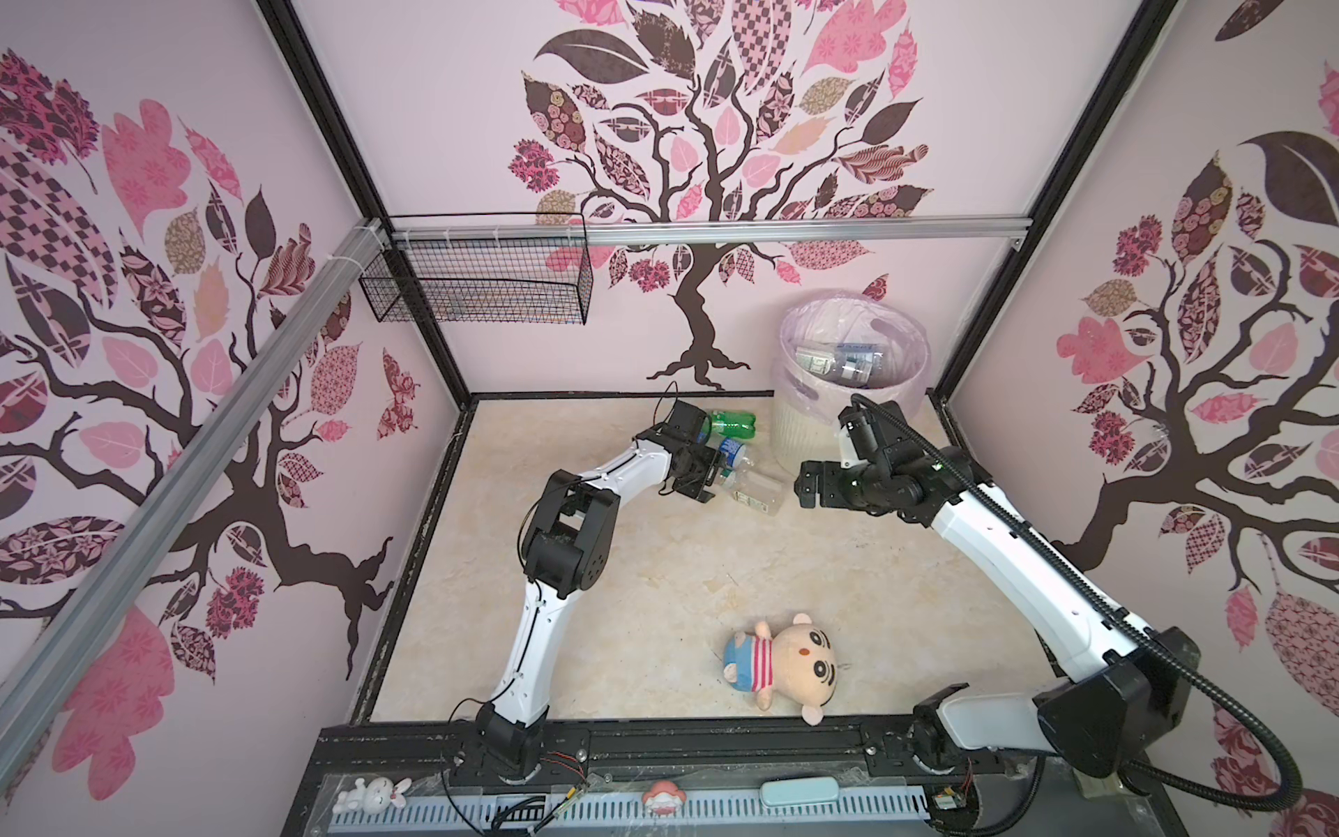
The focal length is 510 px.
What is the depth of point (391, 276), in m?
0.978
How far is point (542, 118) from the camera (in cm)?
81.1
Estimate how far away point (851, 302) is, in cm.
98.8
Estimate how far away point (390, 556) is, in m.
0.975
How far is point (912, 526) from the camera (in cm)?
100.7
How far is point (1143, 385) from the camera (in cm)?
74.5
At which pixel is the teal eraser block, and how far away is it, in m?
(822, 787), 0.693 m
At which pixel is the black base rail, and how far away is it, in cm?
(689, 777), 73.6 cm
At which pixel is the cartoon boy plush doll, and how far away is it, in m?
(796, 665), 0.763 m
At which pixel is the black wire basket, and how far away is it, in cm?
(470, 264), 95.1 cm
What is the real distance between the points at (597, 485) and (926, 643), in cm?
63.8
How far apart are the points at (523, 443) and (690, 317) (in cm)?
47.2
